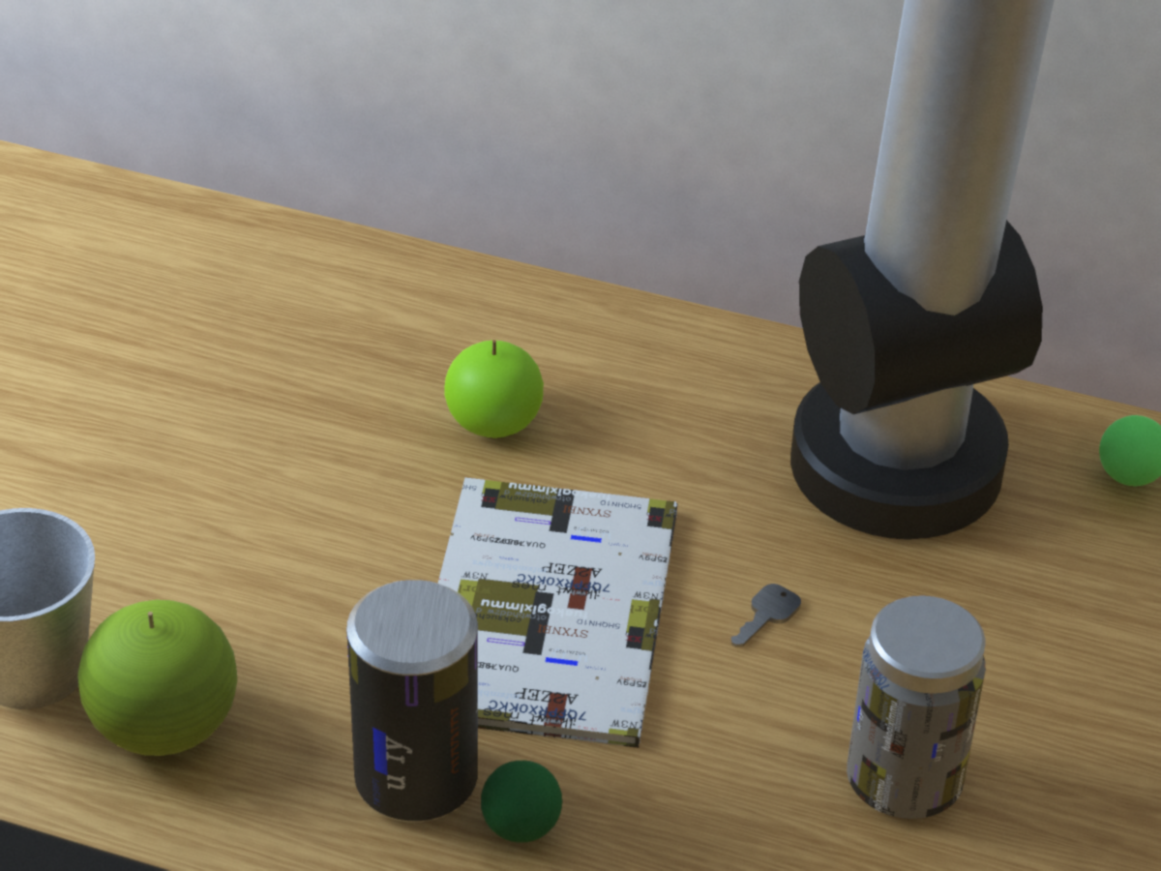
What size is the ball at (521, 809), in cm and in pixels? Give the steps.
Physical span ≈ 4.2 cm
Endpoints: (521, 760), (521, 842)
Span in the image = 842 - 760 = 82 px
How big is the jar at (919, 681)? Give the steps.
Physical span ≈ 12.2 cm
Endpoints: (896, 815), (935, 597)
Span in the image = √((935 - 896)² + (815 - 597)²) = 221 px
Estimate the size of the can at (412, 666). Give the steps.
Physical span ≈ 13.3 cm
Endpoints: (412, 580), (412, 822)
Span in the image = 822 - 580 = 242 px
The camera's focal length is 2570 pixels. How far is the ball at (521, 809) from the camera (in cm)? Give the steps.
Distance from the camera = focal length × physical span / span in the image = 2570 × 4.2 / 82 = 131.6 cm
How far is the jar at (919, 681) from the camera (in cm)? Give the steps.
Distance from the camera = focal length × physical span / span in the image = 2570 × 12.2 / 221 = 141.9 cm
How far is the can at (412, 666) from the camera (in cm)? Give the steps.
Distance from the camera = focal length × physical span / span in the image = 2570 × 13.3 / 242 = 141.2 cm
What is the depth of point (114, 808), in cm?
135.7
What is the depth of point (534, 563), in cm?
148.8
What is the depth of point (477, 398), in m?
1.546
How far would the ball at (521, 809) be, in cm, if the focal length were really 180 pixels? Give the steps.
Distance from the camera = focal length × physical span / span in the image = 180 × 4.2 / 82 = 9.2 cm
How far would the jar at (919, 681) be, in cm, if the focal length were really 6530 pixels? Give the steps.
Distance from the camera = focal length × physical span / span in the image = 6530 × 12.2 / 221 = 360.5 cm
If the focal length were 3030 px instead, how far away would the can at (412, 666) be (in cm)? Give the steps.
Distance from the camera = focal length × physical span / span in the image = 3030 × 13.3 / 242 = 166.5 cm
